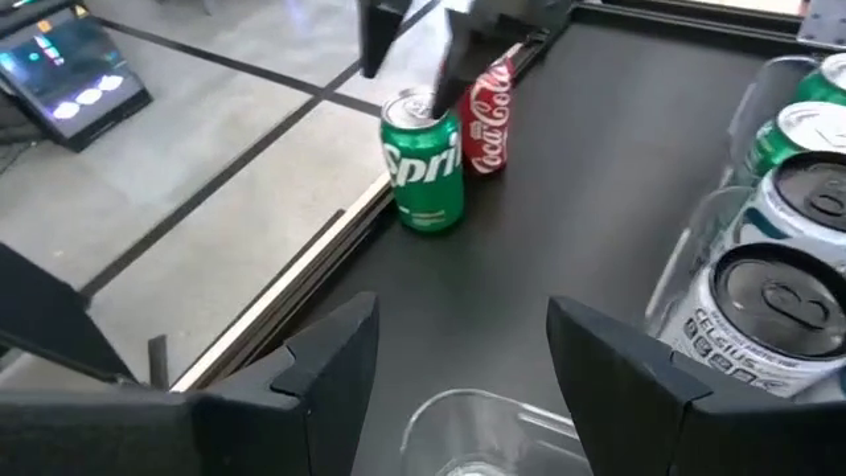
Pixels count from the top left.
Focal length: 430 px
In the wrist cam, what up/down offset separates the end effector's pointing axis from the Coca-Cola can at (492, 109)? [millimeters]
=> 36 mm up
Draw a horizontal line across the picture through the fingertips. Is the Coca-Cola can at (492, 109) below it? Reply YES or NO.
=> NO
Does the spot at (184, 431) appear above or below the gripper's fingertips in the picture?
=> below
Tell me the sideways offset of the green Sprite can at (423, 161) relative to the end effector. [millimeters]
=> 14 mm to the left
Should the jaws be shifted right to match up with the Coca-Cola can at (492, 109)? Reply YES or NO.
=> YES
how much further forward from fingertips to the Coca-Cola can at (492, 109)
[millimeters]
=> 328 mm
